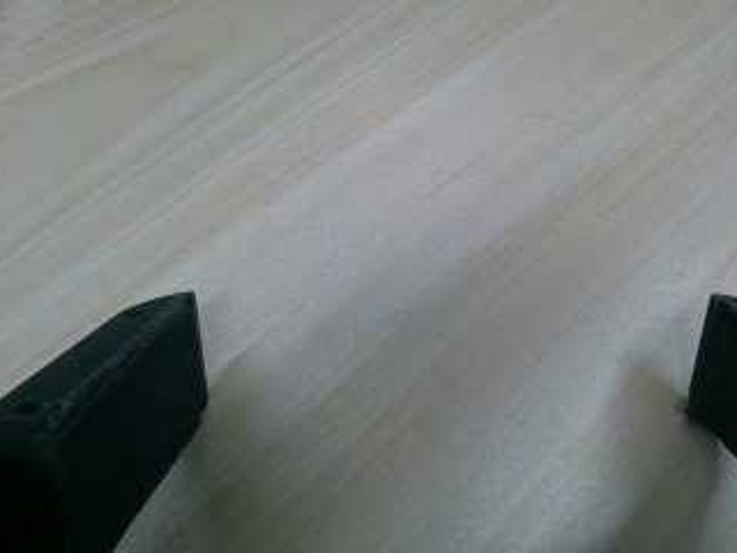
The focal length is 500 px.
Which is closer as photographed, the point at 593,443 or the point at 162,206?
the point at 593,443

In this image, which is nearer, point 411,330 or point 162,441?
point 162,441

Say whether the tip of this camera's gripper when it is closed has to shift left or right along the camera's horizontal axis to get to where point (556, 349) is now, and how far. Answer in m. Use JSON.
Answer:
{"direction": "right", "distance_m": 0.021}

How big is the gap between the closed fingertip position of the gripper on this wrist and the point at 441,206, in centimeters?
2.5

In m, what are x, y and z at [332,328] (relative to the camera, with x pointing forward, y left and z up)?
(0.106, 0.007, -0.011)

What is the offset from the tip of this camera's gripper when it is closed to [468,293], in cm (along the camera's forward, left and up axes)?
(-0.5, -0.4, 0.4)

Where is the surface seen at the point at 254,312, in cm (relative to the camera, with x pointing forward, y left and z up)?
(10.9, 2.4, -0.8)

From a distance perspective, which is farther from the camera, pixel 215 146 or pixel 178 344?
pixel 215 146

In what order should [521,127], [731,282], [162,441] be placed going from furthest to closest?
[521,127], [731,282], [162,441]

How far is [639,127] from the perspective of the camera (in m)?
0.125

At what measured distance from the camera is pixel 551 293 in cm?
10.6

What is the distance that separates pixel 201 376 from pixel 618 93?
0.126 metres

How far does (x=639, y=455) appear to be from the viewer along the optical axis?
0.091 metres

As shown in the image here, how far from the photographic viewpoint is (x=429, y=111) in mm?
132

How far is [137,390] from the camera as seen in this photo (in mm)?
69

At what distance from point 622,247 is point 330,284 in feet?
0.219

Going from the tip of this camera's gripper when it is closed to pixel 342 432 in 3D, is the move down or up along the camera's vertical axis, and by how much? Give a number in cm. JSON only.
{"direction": "down", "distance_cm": 2.2}

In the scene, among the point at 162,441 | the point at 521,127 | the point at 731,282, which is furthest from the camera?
the point at 521,127

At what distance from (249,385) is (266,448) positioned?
1.3 cm

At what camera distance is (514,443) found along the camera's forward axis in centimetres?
9.3

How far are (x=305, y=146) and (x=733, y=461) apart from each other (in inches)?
4.55

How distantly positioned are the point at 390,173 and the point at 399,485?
0.071m

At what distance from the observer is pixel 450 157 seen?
0.124 metres

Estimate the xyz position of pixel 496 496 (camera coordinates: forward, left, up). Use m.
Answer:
(0.090, -0.023, -0.040)

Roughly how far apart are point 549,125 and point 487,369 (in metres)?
0.068

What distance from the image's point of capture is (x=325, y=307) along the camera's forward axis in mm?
108

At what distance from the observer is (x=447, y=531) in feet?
0.288
